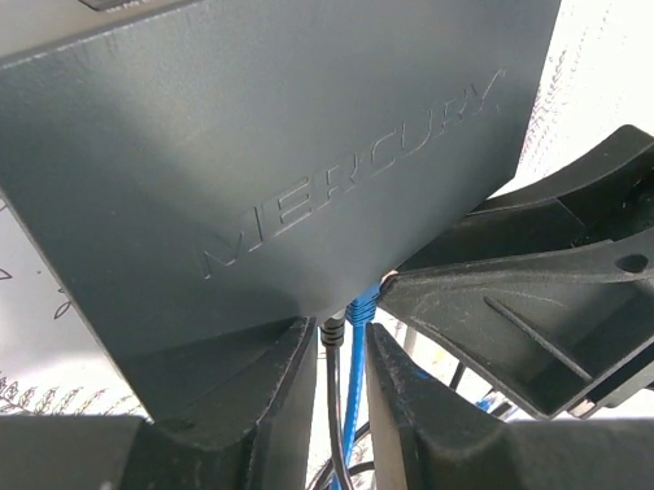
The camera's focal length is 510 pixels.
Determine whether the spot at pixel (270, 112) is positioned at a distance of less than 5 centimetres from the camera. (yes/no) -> no
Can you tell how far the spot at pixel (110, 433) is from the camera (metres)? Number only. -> 0.033
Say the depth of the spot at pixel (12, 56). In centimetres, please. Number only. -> 6.9
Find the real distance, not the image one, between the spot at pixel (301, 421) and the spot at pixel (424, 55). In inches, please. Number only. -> 3.6
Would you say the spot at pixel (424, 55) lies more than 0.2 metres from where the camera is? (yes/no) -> no
